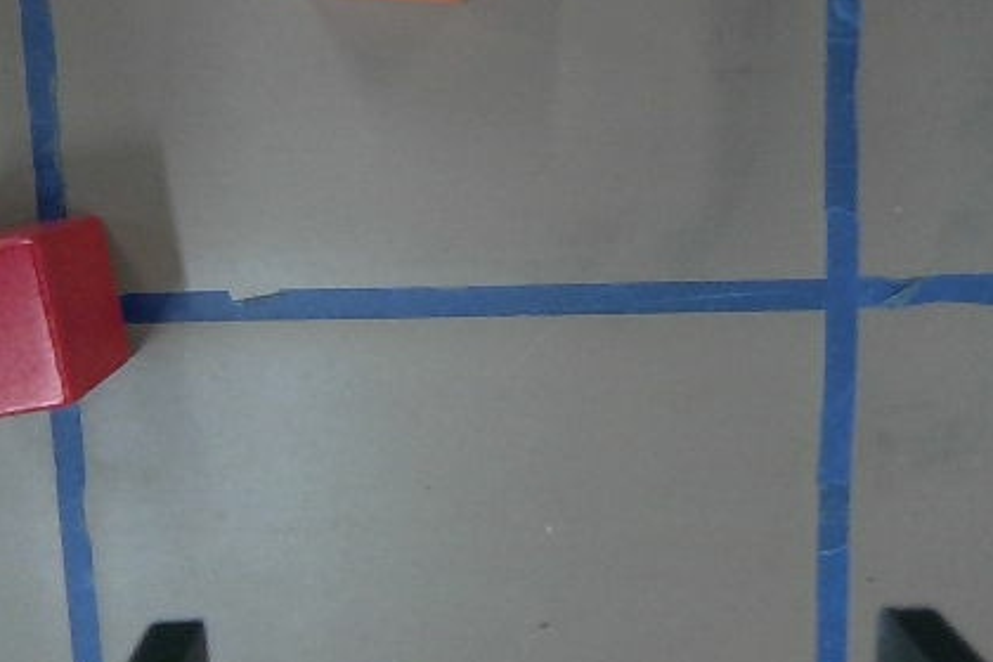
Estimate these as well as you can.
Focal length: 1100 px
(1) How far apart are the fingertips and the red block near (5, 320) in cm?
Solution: 19.8 centimeters
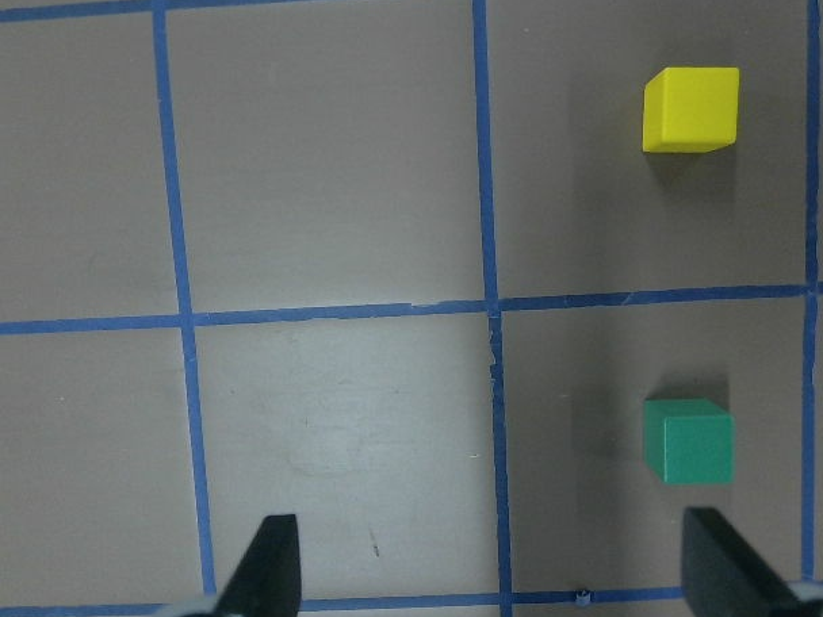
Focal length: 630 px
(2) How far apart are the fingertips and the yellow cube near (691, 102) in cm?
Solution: 35.7 centimeters
